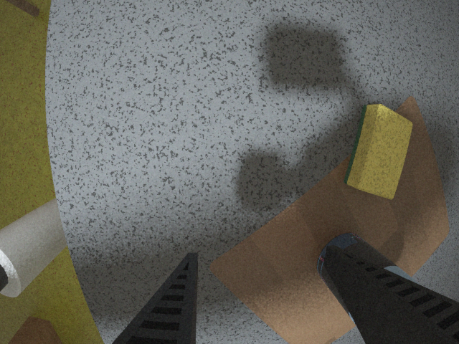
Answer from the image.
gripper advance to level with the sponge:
0.09 meters.
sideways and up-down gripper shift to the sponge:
Right 0.14 meters, up 0.04 meters.
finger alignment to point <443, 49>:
Right 0.32 meters, up 0.20 meters.
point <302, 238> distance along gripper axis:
0.12 meters.
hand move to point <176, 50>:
Left 0.06 meters, up 0.13 meters, forward 0.12 meters.
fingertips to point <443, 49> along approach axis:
0.13 meters.
